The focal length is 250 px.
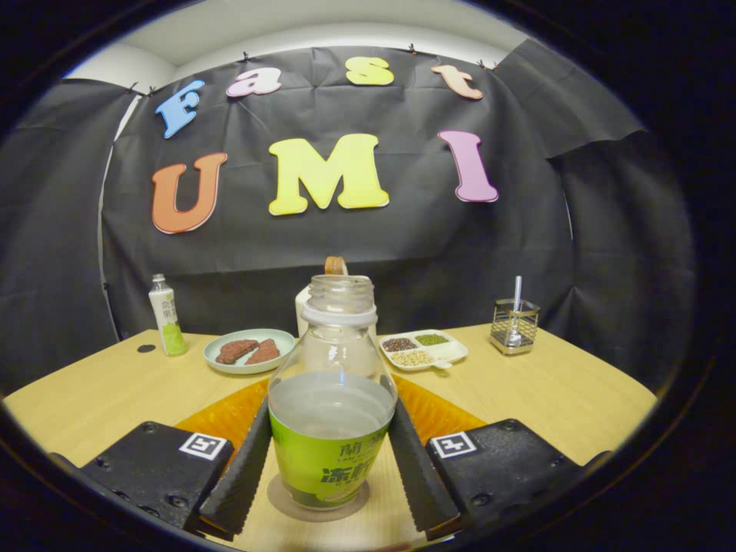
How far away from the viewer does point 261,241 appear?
626mm

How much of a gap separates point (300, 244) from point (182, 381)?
0.479 m

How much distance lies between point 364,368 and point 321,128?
79.1 cm

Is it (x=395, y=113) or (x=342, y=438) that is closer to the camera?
(x=342, y=438)

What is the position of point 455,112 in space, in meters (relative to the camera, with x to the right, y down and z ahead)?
(0.347, -0.675, 0.655)

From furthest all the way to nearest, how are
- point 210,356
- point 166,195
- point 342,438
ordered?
point 166,195, point 210,356, point 342,438

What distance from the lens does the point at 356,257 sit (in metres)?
0.653

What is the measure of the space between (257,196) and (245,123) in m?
0.350

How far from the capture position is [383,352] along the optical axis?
0.472 m

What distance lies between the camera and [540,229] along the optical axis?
2.308ft

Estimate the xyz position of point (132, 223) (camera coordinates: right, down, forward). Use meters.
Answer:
(-0.805, -0.224, 0.538)

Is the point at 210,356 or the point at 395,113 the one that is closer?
the point at 210,356

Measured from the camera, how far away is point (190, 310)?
606 mm

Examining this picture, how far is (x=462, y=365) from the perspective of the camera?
16.21 inches

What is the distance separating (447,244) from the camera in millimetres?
676

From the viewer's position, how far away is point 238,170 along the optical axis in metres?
0.608

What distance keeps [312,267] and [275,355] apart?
0.953 ft
